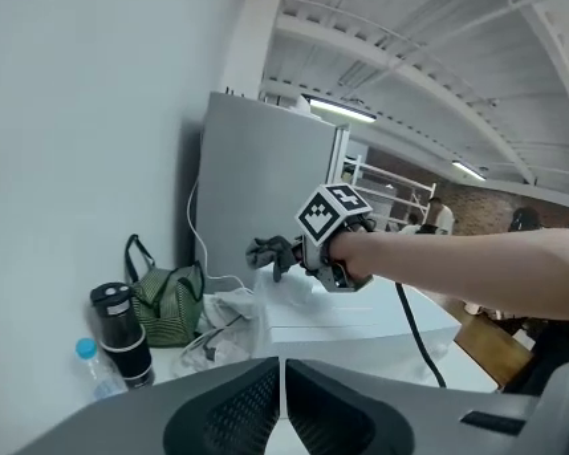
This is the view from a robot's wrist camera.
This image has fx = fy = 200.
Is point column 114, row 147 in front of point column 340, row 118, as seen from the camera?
Yes.
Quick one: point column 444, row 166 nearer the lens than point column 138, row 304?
No.
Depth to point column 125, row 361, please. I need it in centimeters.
About 25.7 cm.
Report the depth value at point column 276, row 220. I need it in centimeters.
Maybe 79.6 cm.
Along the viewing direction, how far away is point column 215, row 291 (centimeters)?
It's about 76.1 cm away.
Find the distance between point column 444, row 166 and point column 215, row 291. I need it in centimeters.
roughly 523.7 cm
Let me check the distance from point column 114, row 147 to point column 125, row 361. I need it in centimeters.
Roughly 43.2 cm in a straight line.
